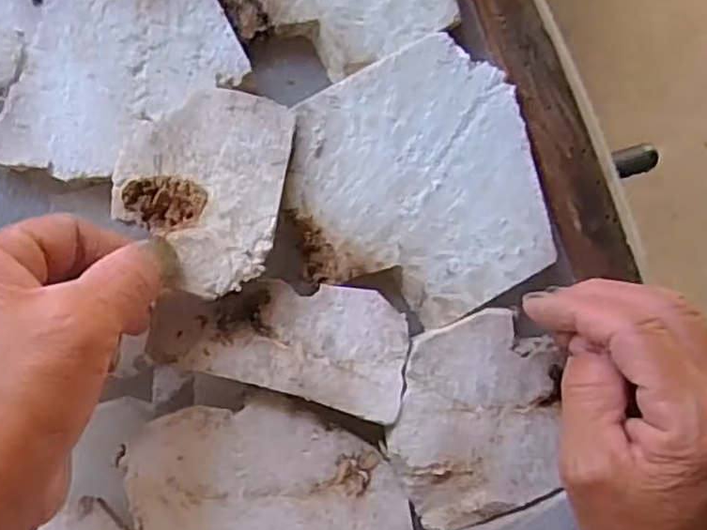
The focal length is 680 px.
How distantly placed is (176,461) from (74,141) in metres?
0.137

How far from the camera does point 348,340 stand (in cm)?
28.2

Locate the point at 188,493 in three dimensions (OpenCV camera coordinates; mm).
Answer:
(-66, 92, 269)

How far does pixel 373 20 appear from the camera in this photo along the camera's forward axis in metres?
0.290

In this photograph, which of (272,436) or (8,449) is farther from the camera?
(272,436)

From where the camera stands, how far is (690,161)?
4.235 feet

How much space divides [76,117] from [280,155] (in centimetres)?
8.5

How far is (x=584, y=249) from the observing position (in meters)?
0.299

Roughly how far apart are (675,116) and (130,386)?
125.0cm

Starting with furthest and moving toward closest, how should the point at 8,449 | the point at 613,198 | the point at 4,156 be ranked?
the point at 613,198
the point at 4,156
the point at 8,449

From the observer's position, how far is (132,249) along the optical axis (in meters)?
0.238

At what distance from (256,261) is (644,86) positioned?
1.248 metres

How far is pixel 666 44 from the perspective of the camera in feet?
4.355

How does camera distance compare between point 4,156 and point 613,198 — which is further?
point 613,198

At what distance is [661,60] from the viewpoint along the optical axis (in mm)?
1323

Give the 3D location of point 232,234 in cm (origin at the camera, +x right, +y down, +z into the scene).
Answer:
(-4.8, -1.2, 26.5)

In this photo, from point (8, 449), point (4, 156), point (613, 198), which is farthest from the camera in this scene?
point (613, 198)

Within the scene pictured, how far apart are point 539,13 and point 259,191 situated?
0.143 m

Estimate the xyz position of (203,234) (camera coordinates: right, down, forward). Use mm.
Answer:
(-58, -12, 263)

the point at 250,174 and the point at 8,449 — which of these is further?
the point at 250,174

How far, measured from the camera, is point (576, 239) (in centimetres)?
30.0

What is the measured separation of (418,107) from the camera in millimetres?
290

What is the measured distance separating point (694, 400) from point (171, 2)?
0.249 meters
